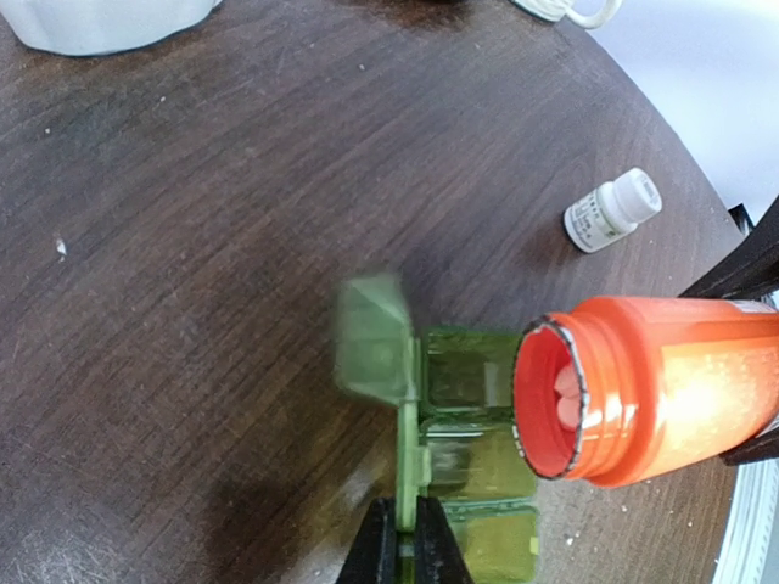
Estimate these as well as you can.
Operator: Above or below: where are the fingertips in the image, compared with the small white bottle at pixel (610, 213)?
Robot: below
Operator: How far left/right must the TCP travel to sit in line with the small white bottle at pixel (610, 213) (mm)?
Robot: 103 mm right
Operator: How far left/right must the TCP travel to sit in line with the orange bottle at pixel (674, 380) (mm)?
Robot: 64 mm right
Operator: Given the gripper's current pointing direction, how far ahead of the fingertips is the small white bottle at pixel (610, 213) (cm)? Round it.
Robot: 13 cm
